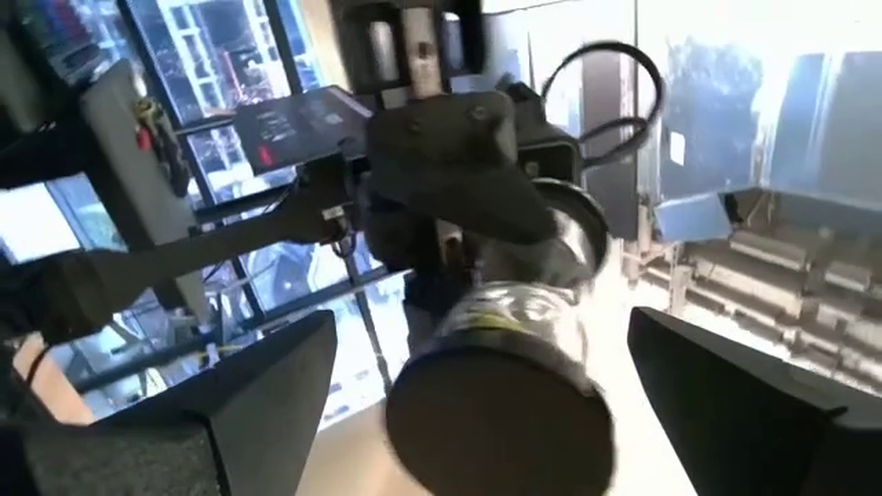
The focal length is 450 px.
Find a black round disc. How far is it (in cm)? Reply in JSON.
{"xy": [500, 429], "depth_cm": 8.3}
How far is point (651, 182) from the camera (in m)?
2.057
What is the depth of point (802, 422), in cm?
6.1
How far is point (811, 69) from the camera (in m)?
1.508
